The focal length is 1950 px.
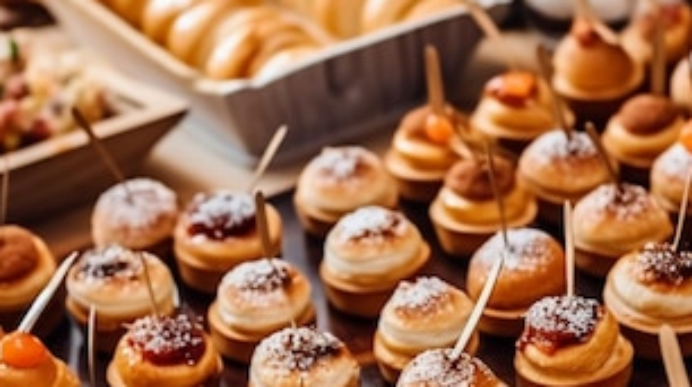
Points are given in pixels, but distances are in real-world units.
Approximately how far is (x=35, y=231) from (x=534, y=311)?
908mm

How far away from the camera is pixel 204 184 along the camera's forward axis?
3.09m

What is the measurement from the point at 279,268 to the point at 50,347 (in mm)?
338

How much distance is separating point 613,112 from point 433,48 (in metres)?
0.37

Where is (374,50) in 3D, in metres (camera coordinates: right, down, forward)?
(0.05, -0.23, 3.13)

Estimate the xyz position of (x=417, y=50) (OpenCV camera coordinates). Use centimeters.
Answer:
(12, -23, 317)

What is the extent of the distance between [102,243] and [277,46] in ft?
1.84

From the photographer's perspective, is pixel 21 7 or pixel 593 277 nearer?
pixel 593 277

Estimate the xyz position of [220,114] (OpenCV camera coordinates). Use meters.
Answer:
(-0.20, -0.12, 3.08)

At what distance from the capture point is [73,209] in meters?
3.02

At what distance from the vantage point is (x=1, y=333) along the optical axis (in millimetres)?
2536

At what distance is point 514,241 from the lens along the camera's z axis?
8.44 ft

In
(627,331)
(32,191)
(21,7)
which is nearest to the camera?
(627,331)

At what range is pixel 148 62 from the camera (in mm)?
3191

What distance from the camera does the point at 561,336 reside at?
7.68ft

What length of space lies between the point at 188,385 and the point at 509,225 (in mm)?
576

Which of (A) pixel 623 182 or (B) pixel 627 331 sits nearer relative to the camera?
(B) pixel 627 331

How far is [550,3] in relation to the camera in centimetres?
336

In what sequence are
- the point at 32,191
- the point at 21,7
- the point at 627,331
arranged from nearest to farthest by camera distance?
the point at 627,331, the point at 32,191, the point at 21,7

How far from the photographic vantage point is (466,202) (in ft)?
8.97

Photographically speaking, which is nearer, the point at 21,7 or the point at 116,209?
the point at 116,209

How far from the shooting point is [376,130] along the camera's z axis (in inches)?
126

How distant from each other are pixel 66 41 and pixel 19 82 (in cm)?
45
